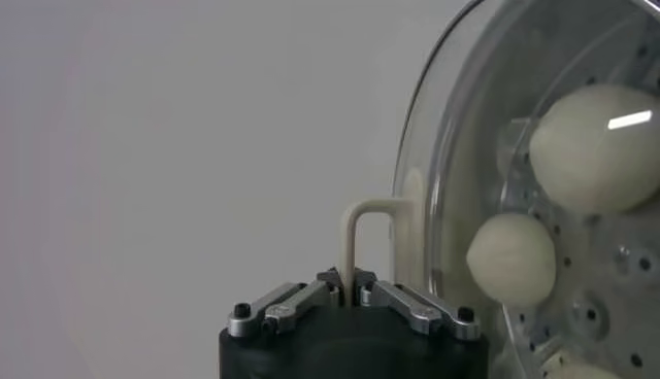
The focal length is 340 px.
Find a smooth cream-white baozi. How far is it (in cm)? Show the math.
Location: (512, 265)
Endpoints: (511, 214), (511, 305)
Size in pixels = 305 - 214 = 91 px
Physical size ≈ 7.3 cm
Distance from the camera = focal length × physical size / size in pixels = 340 × 7.3 / 91 = 27.3 cm
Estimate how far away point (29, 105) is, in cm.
46.6
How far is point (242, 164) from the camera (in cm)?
48.8
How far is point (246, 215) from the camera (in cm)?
48.5
